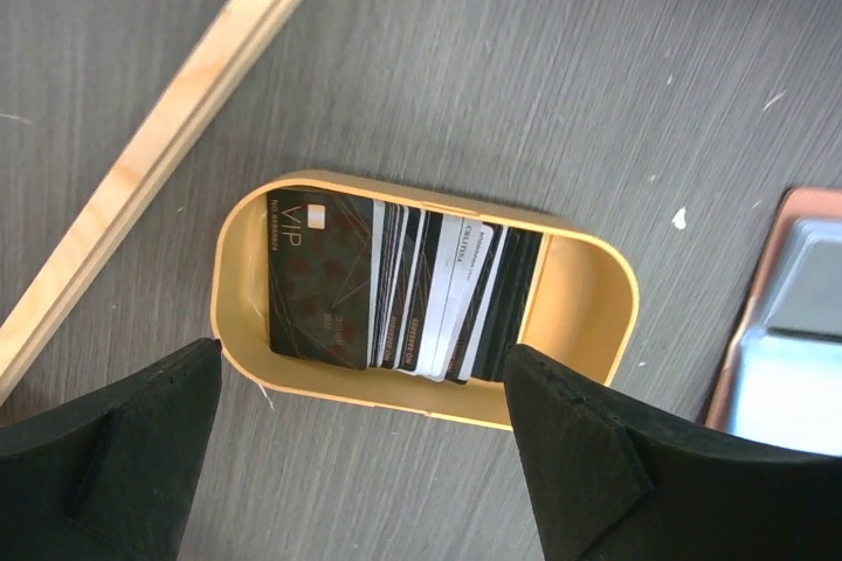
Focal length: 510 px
Quick check: fingertips to the card holder at pixel [581, 309], along the approach axis, how far? Tell me briefly.

About 7.6cm, forward only.

left or right to line up w/ the card holder at pixel [581, 309]? Tell me briefly.

For the card holder at pixel [581, 309], it's right.

